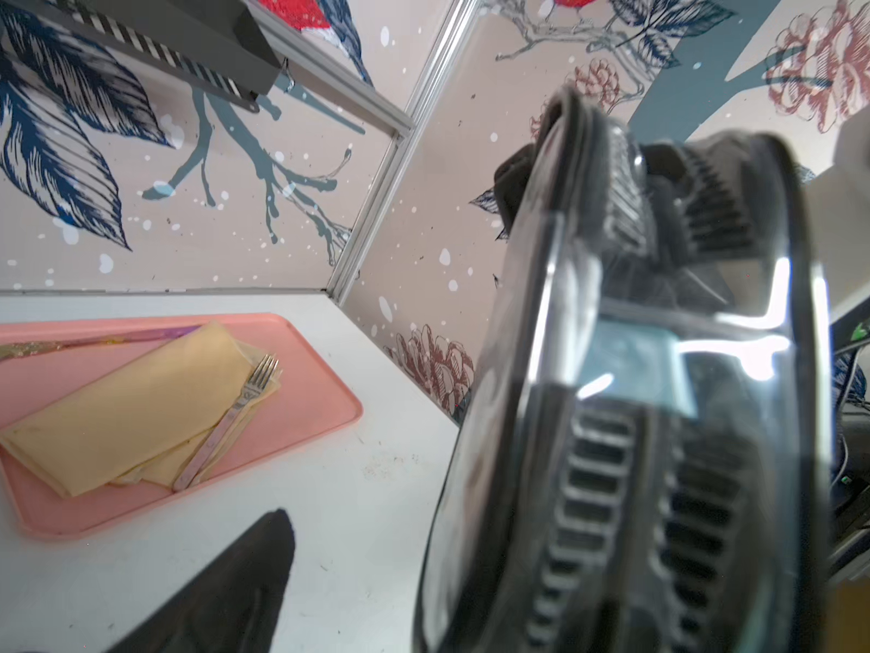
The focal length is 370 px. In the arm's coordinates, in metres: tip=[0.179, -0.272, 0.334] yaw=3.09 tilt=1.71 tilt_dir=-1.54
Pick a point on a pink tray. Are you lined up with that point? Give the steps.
Pink tray: pixel (87, 511)
Going straight down, the gripper lands at: (460, 526)
Gap right in the picture ≈ -0.199 m
Gap up in the picture ≈ 0.180 m
Picture right, in the arm's axes = (cos(yaw), sin(yaw)) = (cos(3.09), sin(3.09)) = (-0.999, 0.052)
Picture up, in the arm's axes = (-sin(yaw), cos(yaw)) = (-0.052, -0.999)
Move = gap right × picture right + gap up × picture up = -0.199 × (-0.999, 0.052) + 0.180 × (-0.052, -0.999) = (0.189, -0.190) m
Goal = tip + move = (0.179, -0.272) + (0.189, -0.190) = (0.368, -0.462) m
Distance to move = √(0.189² + (-0.190)²) = 0.268 m
Lined up (within 0.02 m)? 0.268 ≥ 0.02, so no
